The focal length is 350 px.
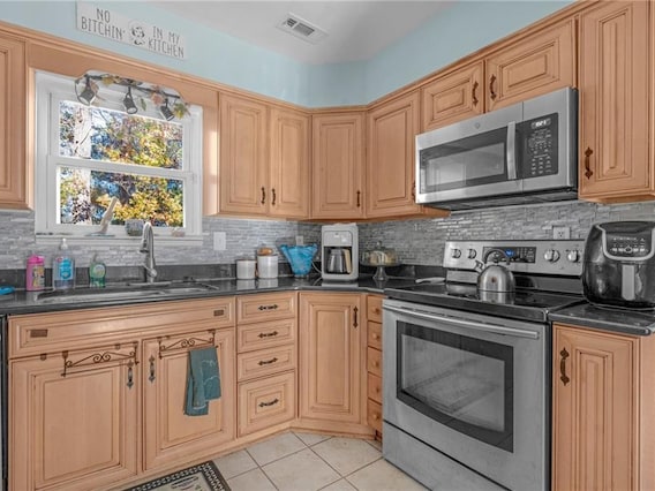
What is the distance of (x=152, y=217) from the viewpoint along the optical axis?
2.40 m

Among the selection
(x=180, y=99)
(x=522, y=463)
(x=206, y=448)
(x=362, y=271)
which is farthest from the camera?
(x=362, y=271)

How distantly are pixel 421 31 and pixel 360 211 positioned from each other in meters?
1.30

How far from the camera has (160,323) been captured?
1.76 m

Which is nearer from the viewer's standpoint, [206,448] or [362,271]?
[206,448]

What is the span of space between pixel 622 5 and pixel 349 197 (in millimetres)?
1720

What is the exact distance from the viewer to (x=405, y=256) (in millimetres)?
2761

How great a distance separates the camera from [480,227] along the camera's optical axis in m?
2.29

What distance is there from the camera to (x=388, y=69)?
2.66 meters

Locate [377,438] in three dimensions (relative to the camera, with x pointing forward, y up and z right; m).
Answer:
(2.20, -1.19, 0.31)

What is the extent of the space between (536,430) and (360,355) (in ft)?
3.34

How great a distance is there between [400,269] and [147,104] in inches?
85.2

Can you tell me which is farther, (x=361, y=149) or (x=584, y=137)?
(x=361, y=149)

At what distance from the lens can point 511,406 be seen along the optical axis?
1466 mm

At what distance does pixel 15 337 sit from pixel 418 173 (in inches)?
87.3

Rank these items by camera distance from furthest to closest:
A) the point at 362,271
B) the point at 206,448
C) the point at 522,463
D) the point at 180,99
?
the point at 362,271, the point at 180,99, the point at 206,448, the point at 522,463

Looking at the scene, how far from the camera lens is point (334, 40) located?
2.60 meters

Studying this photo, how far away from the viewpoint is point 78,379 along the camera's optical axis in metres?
1.55

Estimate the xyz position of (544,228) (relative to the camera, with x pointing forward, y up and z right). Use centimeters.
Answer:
(196, 9, 117)

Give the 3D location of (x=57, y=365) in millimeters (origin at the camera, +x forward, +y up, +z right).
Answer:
(1498, -529, -1189)

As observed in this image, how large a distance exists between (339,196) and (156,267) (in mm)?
1420

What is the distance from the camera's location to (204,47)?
7.95 ft
